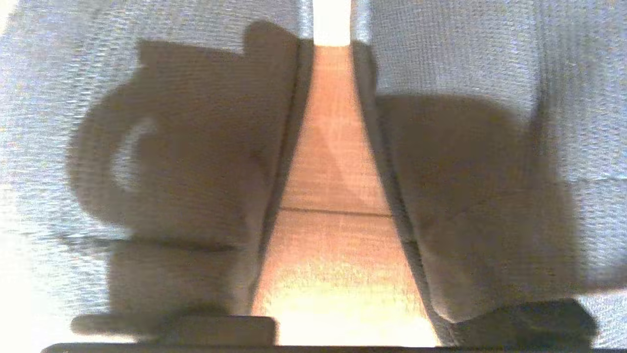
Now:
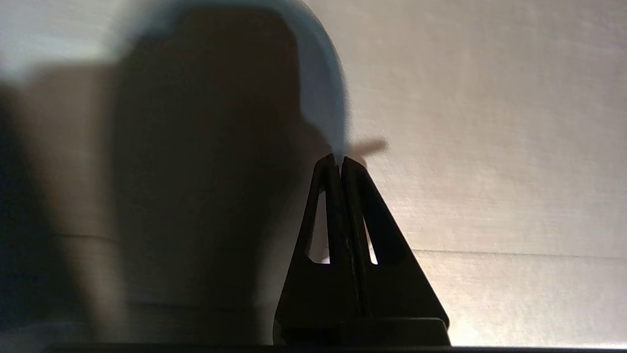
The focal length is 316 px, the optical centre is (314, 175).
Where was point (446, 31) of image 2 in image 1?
out of view
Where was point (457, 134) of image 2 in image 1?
out of view
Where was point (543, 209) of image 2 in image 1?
out of view
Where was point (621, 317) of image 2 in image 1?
out of view
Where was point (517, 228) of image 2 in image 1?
out of view
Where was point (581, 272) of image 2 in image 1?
out of view
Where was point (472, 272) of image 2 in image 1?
out of view
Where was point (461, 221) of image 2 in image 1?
out of view
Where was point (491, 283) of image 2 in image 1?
out of view
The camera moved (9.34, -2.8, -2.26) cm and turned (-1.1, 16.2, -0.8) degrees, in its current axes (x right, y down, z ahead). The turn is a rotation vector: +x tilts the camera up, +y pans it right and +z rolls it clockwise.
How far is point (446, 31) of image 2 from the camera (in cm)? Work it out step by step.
Same point in image 1: out of view, so can't triangulate
Estimated depth ≈ 17.2 cm
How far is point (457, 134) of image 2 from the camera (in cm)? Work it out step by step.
Same point in image 1: out of view, so can't triangulate
Estimated depth ≈ 18.2 cm
